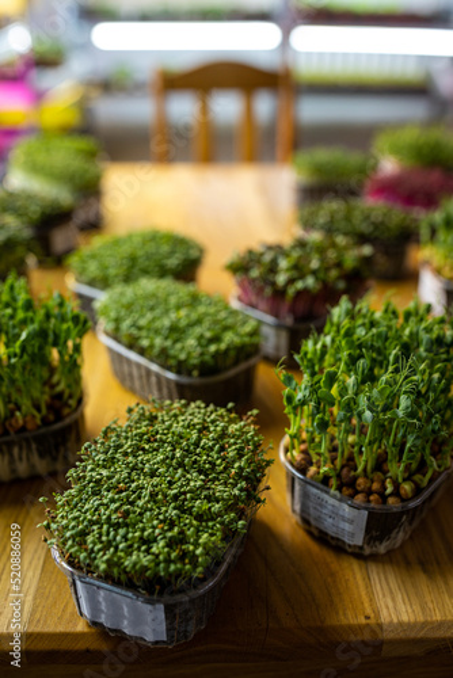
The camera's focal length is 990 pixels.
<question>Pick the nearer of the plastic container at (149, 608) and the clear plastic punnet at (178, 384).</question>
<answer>The closer one is the plastic container.</answer>
